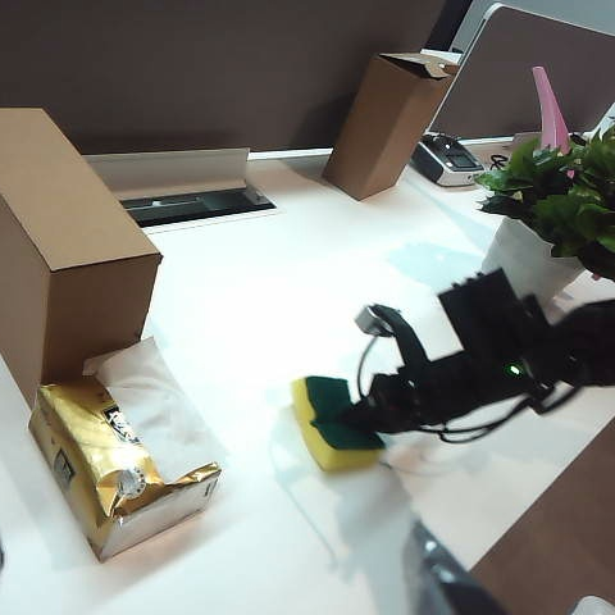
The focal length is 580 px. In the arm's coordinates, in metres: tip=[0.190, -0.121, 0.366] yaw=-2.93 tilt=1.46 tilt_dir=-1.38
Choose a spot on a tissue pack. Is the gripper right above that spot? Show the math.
Tissue pack: pixel (124, 467)
Spot straight below the gripper: below the picture
Offset right in the picture ~ -0.022 m
Offset up in the picture ~ 0.229 m
Picture right, in the arm's axes = (cos(yaw), sin(yaw)) = (cos(-2.93), sin(-2.93)) = (-0.978, -0.210)
Picture up, in the arm's axes = (-sin(yaw), cos(yaw)) = (0.210, -0.978)
Move = offset right * picture right + offset up * picture up = -0.022 * (-0.978, -0.210) + 0.229 * (0.210, -0.978) = (0.070, -0.219) m
Target = tip + move = (0.190, -0.121) + (0.070, -0.219) = (0.260, -0.340) m
Length of the move = sqrt(0.070**2 + (-0.219)**2) = 0.230 m
Lined up (within 0.02 m)? 0.230 >= 0.02, so no
